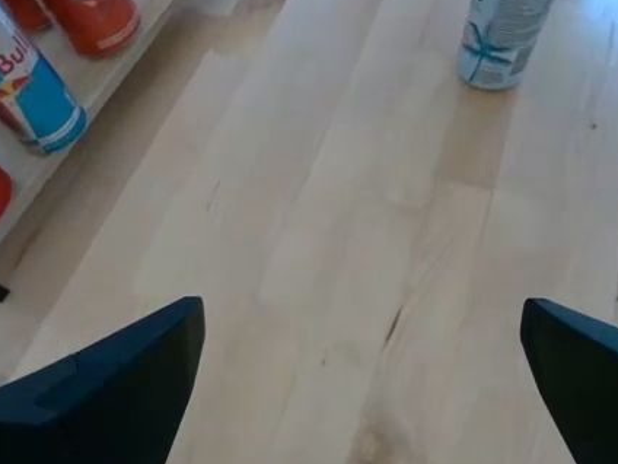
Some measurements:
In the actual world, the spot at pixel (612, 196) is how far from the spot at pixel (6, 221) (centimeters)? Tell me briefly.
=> Roughly 44.2 centimeters in a straight line.
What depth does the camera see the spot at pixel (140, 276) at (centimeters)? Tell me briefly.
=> Roughly 35.3 centimeters.
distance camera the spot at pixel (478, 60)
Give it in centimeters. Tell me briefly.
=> Roughly 37.6 centimeters from the viewpoint.
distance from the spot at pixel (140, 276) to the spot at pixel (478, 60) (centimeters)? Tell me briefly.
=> Approximately 31.3 centimeters.
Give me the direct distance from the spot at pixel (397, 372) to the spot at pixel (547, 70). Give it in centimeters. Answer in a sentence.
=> That's roughly 29.2 centimeters.
